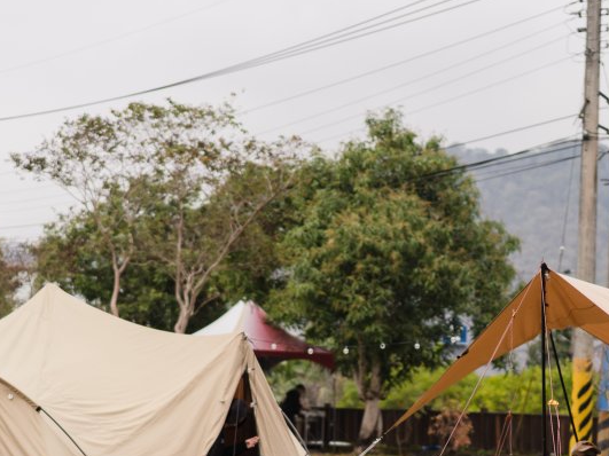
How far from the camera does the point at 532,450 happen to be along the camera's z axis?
87.7 ft

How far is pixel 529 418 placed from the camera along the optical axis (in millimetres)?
27100

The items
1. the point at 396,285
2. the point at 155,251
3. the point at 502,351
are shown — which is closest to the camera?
the point at 502,351

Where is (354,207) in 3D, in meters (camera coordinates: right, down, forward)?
(1.04, -0.41, 27.90)

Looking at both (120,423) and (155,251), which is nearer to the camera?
(120,423)

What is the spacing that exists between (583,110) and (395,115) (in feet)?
35.1

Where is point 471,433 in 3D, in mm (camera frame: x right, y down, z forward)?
(3537, 4356, 28447)

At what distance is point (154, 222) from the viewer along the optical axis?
3256 cm

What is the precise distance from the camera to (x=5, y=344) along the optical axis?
12.6 meters

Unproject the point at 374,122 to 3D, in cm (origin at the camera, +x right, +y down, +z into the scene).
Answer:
(151, -229, 2927)

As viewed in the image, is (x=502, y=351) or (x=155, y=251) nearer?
(x=502, y=351)

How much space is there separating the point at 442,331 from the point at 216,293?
735 centimetres

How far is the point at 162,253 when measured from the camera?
107ft

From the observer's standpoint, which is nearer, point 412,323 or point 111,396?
point 111,396

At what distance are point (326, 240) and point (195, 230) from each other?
17.6 feet

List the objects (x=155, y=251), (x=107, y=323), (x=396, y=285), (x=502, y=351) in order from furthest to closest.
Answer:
1. (x=155, y=251)
2. (x=396, y=285)
3. (x=107, y=323)
4. (x=502, y=351)

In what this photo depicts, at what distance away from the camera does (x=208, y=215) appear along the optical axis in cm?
3177

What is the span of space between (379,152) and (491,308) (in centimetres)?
406

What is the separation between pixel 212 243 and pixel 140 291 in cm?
453

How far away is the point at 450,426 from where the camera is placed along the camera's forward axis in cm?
2714

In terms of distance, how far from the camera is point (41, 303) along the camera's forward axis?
13.1 meters

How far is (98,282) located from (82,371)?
2334 cm

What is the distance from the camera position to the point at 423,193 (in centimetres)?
2864
